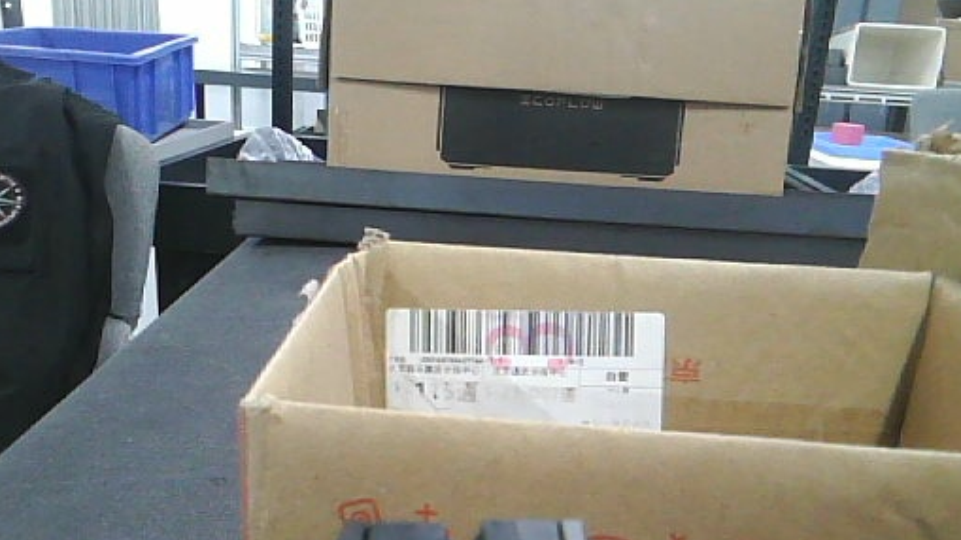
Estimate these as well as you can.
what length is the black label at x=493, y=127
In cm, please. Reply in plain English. Around 24.9 centimeters long.
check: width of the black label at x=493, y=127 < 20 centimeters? Yes
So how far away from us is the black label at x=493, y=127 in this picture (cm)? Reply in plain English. The camera is 95.9 centimeters from the black label at x=493, y=127.
